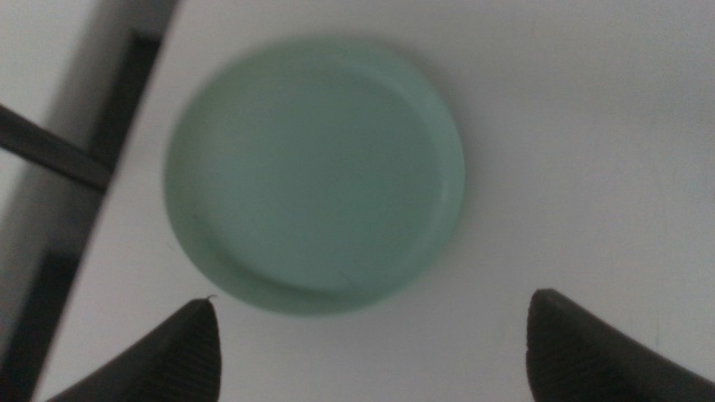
Along the tool axis, the mint bowl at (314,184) sits beyond the tool tip by 8.4 in.
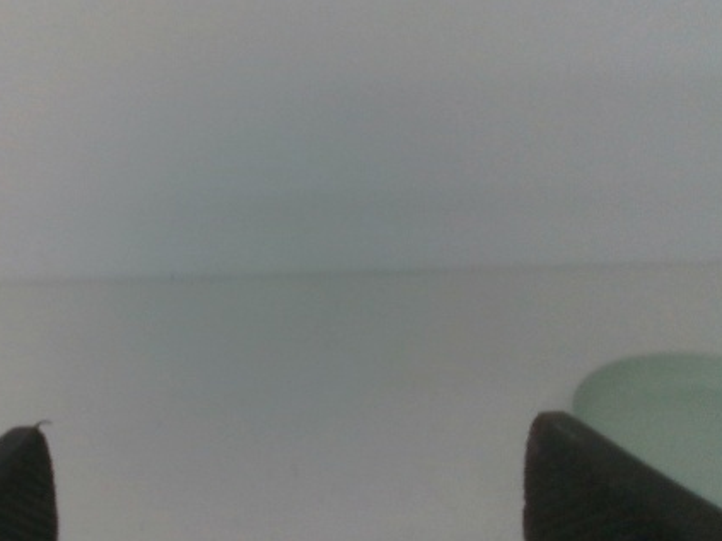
Along the tool axis, the mint bowl at (710,425) sits beyond the tool tip by 11.9 in.
